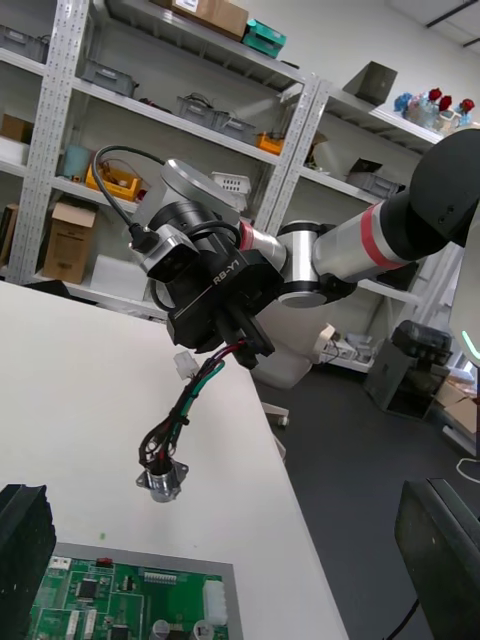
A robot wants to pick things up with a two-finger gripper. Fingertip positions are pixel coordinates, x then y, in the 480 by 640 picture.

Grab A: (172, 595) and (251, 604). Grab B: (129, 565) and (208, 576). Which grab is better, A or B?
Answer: A

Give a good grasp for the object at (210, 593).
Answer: [[193, 599], [232, 602]]

